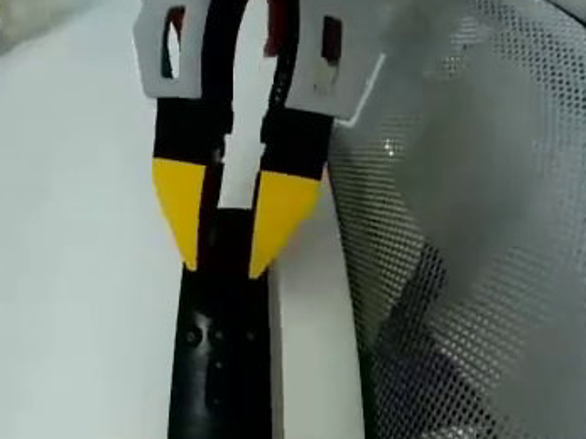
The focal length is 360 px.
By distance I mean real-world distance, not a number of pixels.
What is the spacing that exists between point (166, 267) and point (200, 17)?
0.371 ft

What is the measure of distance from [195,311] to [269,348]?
0.109 feet

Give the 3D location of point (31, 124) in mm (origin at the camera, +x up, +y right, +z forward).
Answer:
(92, -214, 237)

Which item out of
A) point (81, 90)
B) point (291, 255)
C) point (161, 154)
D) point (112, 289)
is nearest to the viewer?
point (161, 154)

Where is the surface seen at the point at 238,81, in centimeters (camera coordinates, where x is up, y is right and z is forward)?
(12.0, -4.2, 29.1)

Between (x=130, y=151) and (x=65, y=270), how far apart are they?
0.318 ft

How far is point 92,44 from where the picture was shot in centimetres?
35.6

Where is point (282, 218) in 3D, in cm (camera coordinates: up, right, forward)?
(0.0, -0.4, 12.9)

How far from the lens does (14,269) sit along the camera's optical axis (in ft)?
0.482

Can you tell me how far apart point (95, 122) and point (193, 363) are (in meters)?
0.209

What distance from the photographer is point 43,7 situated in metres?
0.413

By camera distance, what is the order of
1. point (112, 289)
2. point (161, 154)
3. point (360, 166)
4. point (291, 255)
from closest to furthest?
point (161, 154)
point (112, 289)
point (291, 255)
point (360, 166)

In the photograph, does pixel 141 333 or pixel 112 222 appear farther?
pixel 112 222

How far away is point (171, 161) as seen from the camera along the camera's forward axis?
0.391 feet

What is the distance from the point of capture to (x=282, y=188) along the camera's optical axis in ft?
0.408

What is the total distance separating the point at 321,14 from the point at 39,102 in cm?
29.2

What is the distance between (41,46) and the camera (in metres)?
0.371

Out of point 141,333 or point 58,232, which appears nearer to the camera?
point 141,333

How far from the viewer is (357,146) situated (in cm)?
22.5

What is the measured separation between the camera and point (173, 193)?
12.4cm

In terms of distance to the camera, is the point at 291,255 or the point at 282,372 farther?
the point at 291,255

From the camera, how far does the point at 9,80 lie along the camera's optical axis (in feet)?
0.988

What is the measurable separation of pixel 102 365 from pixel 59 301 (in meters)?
0.042
